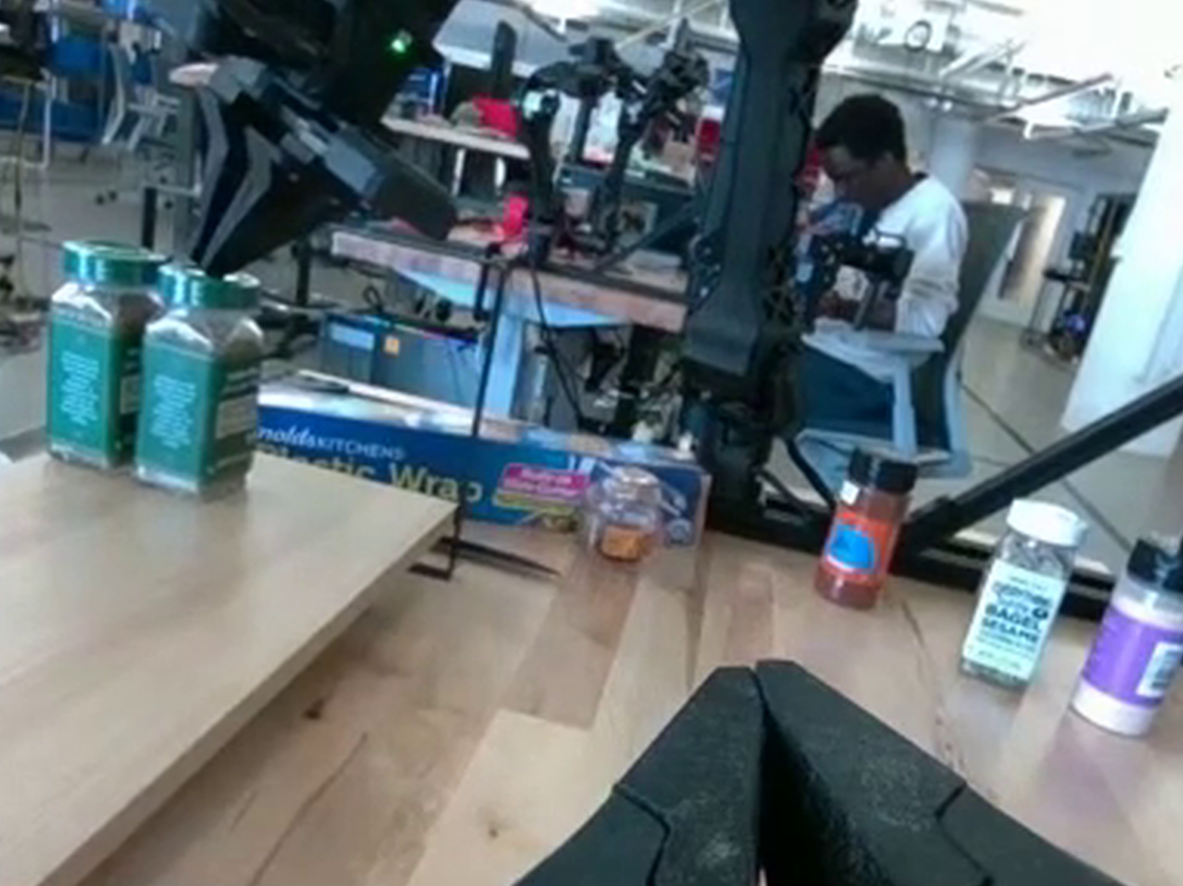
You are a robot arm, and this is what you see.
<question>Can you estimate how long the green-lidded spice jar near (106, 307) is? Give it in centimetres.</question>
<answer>10.8 cm</answer>
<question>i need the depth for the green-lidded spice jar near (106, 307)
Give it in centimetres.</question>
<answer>46.3 cm</answer>
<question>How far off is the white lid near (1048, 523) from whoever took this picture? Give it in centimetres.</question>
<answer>58.7 cm</answer>
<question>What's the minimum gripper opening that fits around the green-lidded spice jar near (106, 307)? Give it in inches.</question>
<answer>1.7 in</answer>
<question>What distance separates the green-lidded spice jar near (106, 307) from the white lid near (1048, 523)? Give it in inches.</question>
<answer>20.2 in</answer>
